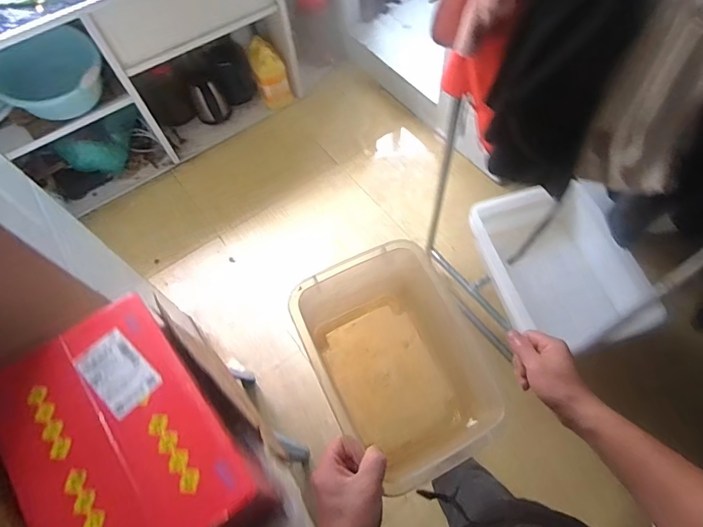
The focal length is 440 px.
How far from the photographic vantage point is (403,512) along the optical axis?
1.165 m

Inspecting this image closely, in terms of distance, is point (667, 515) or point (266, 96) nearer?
point (667, 515)

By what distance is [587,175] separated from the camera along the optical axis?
661mm

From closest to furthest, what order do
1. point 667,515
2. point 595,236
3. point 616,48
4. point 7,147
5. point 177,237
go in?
point 667,515 → point 616,48 → point 595,236 → point 7,147 → point 177,237

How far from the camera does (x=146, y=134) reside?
1.675m

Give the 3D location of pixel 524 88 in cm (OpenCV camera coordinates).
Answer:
(25.1, -25.4, 61.3)

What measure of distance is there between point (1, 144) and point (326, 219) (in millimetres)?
988

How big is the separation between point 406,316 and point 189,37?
4.392 feet

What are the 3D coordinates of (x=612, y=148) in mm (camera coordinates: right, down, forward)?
(369, -162, 590)

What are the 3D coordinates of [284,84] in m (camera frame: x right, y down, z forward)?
(-0.265, -0.727, 1.788)

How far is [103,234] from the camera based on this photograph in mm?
1559

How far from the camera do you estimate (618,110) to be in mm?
561

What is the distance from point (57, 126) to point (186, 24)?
511 millimetres

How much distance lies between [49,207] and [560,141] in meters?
0.901

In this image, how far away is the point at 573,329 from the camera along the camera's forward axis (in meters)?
1.271

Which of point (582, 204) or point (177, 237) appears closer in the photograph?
point (582, 204)

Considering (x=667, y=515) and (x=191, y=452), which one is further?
(x=191, y=452)

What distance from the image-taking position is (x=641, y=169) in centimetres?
56.2

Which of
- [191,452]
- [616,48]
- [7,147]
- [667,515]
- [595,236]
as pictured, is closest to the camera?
[667,515]

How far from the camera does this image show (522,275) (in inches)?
52.46

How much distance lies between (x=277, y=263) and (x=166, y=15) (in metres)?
0.871

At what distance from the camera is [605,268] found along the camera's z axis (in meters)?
1.204

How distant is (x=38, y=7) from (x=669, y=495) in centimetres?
155.0
